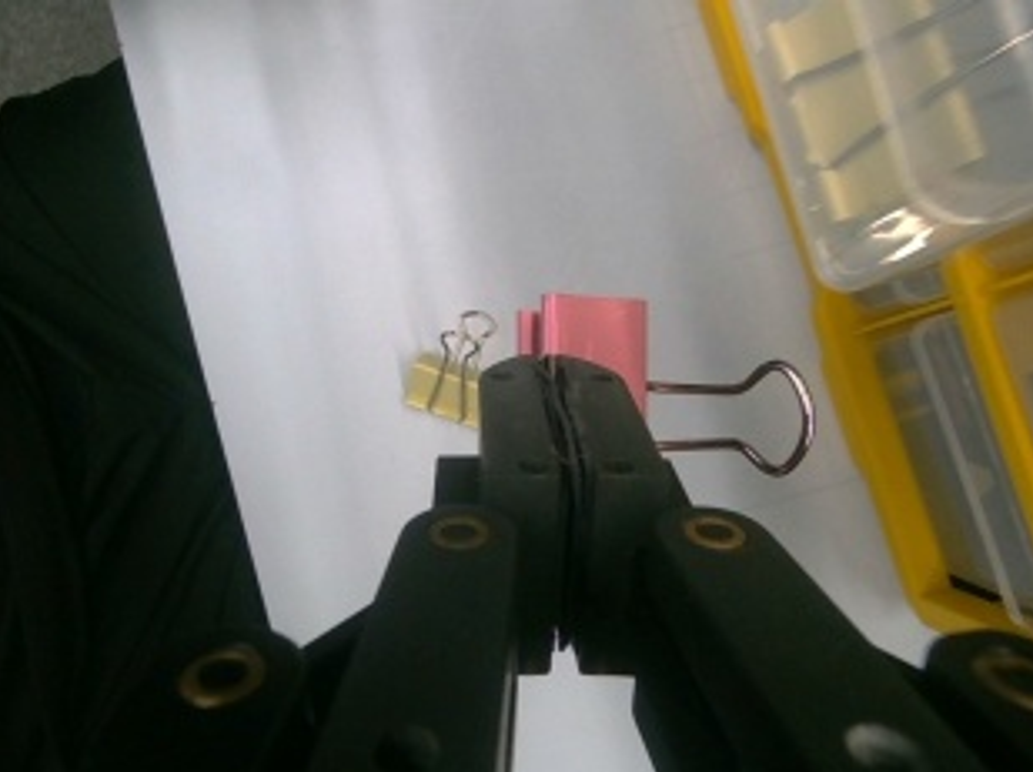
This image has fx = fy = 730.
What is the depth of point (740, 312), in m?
0.36
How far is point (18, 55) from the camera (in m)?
1.09
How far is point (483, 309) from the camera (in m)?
0.37
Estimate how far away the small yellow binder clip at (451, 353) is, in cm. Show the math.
True size ≈ 5.1 cm
Edges: (439, 416), (459, 318)
Size in pixels = √((459 - 439)² + (416 - 318)²) = 100 px
Depth = focal length × true size / size in pixels = 730 × 5.1 / 100 = 37.2 cm
